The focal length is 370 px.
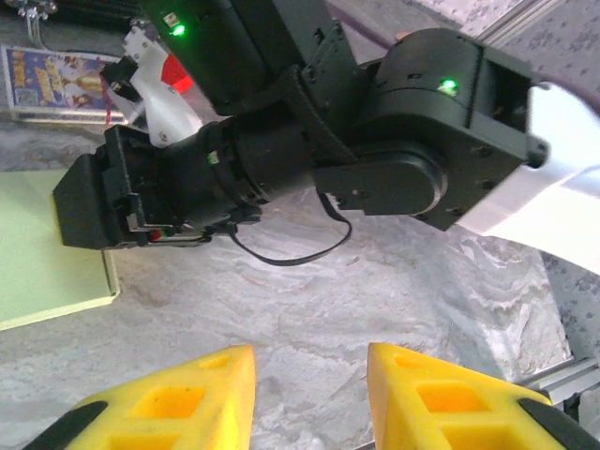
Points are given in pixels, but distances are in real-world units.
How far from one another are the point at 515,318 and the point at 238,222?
55.1cm

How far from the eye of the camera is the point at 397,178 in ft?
0.493

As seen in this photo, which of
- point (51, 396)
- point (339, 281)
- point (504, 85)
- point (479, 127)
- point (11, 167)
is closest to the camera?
point (479, 127)

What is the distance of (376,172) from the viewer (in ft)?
0.500

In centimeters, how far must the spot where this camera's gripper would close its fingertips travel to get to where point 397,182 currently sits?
8.7

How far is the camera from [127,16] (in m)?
0.346

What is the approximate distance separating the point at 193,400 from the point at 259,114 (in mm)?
155

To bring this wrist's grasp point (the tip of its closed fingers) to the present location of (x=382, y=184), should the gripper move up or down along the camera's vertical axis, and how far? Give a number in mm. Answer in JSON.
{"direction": "up", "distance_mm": 53}

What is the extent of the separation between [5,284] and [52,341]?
0.212 feet

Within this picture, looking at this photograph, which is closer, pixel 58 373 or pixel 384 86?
pixel 384 86

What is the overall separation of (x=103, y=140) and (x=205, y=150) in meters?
0.183

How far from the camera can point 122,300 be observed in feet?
0.998

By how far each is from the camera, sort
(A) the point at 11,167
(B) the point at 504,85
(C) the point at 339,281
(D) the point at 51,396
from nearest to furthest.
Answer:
(B) the point at 504,85, (D) the point at 51,396, (A) the point at 11,167, (C) the point at 339,281

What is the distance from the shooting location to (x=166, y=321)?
31.7cm

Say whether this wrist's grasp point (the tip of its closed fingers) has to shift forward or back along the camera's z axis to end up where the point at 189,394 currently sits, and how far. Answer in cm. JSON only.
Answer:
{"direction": "back", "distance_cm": 2.2}

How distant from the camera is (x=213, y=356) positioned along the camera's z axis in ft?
0.273

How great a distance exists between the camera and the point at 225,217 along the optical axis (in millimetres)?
230

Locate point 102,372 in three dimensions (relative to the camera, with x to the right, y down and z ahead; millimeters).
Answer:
(-156, 114, 282)

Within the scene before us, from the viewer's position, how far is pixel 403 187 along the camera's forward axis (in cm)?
15.2

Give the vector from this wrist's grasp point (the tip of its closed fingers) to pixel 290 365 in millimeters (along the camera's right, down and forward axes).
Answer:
(-16, 104, 273)

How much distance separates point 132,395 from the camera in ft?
0.215

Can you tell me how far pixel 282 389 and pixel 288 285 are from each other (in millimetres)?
102

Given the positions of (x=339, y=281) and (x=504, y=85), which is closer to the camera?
(x=504, y=85)

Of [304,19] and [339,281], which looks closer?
[304,19]

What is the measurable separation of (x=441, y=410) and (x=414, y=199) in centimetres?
9.8

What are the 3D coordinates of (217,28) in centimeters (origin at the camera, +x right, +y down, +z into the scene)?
(-3.6, -8.0, 14.8)

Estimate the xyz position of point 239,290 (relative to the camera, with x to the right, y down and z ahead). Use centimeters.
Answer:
(-6.4, 6.3, 36.1)
